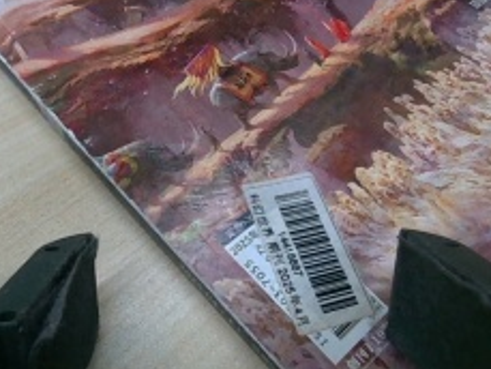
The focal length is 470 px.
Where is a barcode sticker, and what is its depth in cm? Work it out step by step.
Location: (326, 299)
Edge pixels: (270, 181), (338, 325)
Span in pixels = √((338 − 270)² + (325 − 181)²) = 159 px
True span ≈ 3.9 cm
Distance = focal length × true span ÷ span in pixels = 470 × 3.9 ÷ 159 = 11.5 cm
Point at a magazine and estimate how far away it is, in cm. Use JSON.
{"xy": [303, 112], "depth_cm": 13.1}
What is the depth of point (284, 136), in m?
0.13
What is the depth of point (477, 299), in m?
0.07
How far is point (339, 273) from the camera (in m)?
0.11
